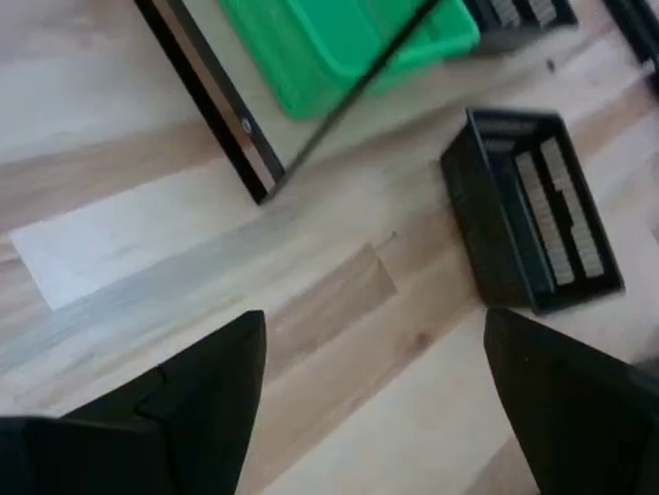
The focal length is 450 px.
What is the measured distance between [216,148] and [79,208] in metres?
0.086

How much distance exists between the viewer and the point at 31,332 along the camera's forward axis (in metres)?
0.209

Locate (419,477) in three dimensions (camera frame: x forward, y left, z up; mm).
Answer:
(278, -56, -145)

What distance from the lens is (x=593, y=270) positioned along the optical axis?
0.357m

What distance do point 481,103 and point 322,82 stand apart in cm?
26.1

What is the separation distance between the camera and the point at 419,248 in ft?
1.093

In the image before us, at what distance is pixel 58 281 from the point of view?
221 mm

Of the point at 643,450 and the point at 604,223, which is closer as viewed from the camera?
the point at 643,450

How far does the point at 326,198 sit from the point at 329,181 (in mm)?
13

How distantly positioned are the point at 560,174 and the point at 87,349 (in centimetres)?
36.7

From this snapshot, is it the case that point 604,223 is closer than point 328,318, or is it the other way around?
point 328,318

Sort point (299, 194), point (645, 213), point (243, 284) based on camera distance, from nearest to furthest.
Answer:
point (243, 284)
point (299, 194)
point (645, 213)

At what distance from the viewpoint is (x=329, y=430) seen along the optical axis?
0.260m

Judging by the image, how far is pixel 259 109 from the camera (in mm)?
250

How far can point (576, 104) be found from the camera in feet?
1.649

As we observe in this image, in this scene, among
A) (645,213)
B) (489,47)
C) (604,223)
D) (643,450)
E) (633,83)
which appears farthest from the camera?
(633,83)

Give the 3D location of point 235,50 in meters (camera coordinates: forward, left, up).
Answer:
(0.250, 0.052, 0.110)

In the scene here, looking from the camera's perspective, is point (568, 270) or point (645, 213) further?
point (645, 213)

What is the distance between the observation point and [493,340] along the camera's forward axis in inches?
3.98

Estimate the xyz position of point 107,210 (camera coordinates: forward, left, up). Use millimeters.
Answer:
(241, 119, 20)

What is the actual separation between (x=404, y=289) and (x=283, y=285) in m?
0.090

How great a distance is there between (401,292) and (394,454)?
105 mm

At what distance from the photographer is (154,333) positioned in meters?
0.234
